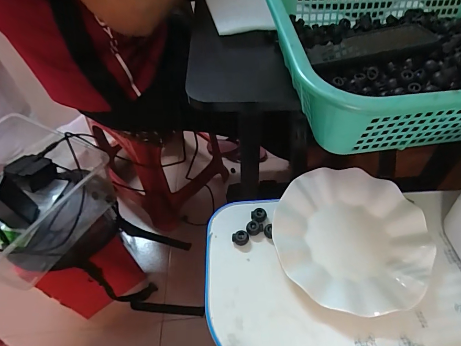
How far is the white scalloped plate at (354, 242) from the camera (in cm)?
38.2
